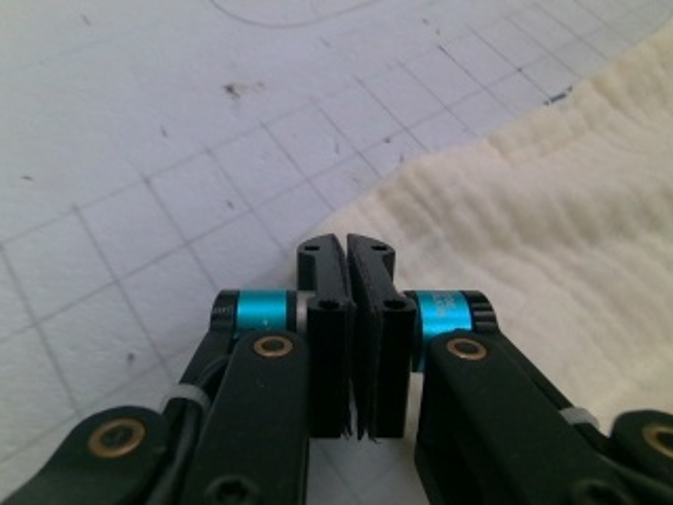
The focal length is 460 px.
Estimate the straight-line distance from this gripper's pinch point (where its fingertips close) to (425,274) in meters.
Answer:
0.024

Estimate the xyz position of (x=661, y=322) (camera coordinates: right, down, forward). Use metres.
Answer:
(0.091, 0.020, 0.136)

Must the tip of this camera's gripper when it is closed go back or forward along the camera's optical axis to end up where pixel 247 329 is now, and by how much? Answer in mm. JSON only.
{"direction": "back", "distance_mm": 34}

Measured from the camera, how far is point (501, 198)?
146mm

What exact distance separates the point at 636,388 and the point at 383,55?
0.426ft

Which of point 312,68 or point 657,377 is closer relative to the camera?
point 657,377

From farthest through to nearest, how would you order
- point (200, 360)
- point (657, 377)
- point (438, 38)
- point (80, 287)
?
point (438, 38)
point (657, 377)
point (80, 287)
point (200, 360)

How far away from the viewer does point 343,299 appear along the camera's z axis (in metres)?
0.078

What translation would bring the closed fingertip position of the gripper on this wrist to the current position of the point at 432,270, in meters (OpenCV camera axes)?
(0.026, -0.003, 0.013)

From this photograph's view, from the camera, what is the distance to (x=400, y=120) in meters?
0.153

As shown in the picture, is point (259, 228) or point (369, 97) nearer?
point (259, 228)

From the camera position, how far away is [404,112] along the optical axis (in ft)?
0.510

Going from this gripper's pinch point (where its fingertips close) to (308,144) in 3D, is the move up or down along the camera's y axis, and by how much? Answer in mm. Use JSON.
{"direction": "up", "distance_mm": 41}

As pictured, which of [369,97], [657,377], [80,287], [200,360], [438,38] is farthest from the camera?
[438,38]

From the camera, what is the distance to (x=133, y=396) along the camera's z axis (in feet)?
0.322

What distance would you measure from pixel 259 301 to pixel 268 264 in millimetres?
39

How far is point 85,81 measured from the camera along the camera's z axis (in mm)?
136

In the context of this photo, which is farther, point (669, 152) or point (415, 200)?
point (669, 152)

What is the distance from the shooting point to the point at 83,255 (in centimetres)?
11.1

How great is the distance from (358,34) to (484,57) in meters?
0.049

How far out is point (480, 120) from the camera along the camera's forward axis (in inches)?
6.32

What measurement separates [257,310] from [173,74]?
101 millimetres

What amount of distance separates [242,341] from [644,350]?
0.380ft

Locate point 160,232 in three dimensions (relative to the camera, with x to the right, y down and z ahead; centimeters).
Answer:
(-4.7, -0.5, 11.8)

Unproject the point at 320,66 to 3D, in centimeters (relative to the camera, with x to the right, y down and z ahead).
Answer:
(-0.6, -6.5, 15.9)

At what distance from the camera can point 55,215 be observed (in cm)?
11.4

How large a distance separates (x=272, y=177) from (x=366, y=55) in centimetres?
6.6
